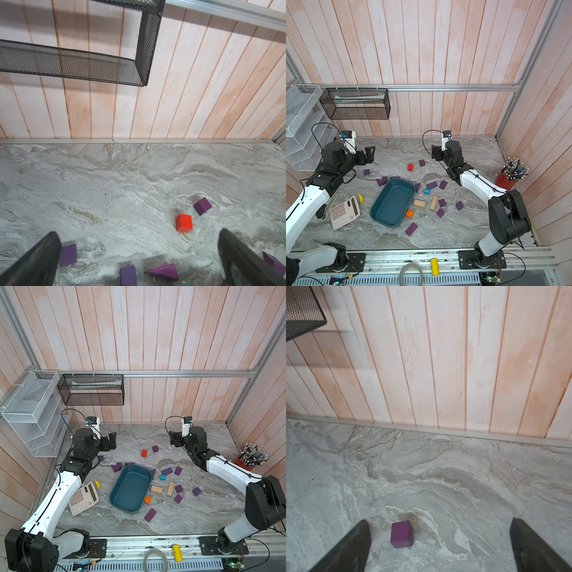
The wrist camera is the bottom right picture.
**Question:** Should you shift left or right to be lined up with the single purple cube at (401, 533)? Use a full sentence.
**Answer:** For alignment with the single purple cube at (401, 533), the direction of travel is left.

**Question:** Measured only along the gripper's pointing direction, how far away from the fingertips is the single purple cube at (401, 533)? A rough figure will do. Use a full sentence.
**Answer:** Counting only the direction the gripper points, the single purple cube at (401, 533) is ahead of the jaw tips by 12 cm.

